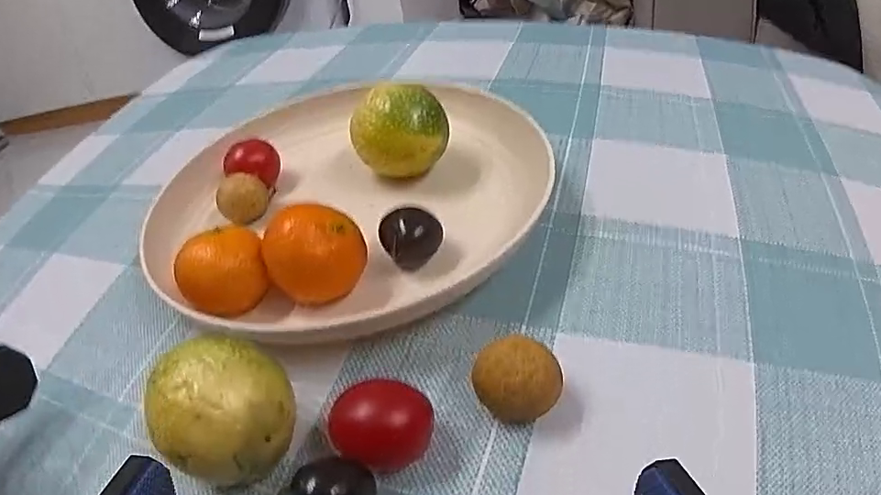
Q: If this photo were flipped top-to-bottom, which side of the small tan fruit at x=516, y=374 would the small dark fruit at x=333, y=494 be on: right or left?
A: left
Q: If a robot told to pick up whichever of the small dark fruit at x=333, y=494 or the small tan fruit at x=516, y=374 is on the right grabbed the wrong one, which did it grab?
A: the small dark fruit
